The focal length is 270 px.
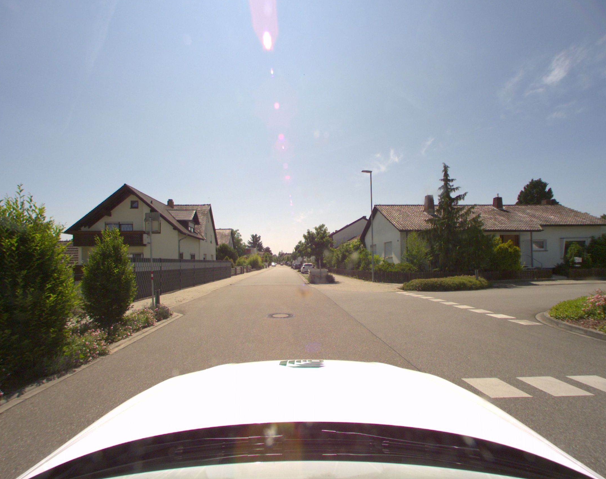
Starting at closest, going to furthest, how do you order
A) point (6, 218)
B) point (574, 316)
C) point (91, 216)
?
1. point (6, 218)
2. point (574, 316)
3. point (91, 216)

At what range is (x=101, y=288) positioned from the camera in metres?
6.16

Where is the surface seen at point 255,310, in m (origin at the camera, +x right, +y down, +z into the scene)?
(-1.53, 2.28, 8.61)

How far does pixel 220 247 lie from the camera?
148ft

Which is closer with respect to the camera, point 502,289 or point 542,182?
point 502,289

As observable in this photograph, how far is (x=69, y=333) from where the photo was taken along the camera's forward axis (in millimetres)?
4475

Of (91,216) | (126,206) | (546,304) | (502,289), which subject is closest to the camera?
(546,304)

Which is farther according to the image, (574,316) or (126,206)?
(126,206)

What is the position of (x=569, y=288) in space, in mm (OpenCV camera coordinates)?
(14551, 2672, 14997)

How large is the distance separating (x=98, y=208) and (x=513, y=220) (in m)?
35.5

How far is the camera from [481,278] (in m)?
15.8

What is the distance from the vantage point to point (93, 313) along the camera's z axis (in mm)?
6109

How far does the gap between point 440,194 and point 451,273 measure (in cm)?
595

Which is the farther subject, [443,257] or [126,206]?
[126,206]

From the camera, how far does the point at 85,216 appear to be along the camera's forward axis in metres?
22.8

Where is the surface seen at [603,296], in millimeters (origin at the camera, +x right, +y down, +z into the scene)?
(7402, 1406, 6779)

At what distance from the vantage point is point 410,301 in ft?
37.3

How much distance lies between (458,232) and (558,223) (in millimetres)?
11229

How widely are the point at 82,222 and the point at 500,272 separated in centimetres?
3274

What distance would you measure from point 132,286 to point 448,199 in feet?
62.6

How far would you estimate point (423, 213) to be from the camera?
2496 centimetres

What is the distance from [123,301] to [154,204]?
24.1 meters

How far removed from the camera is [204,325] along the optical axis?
683cm
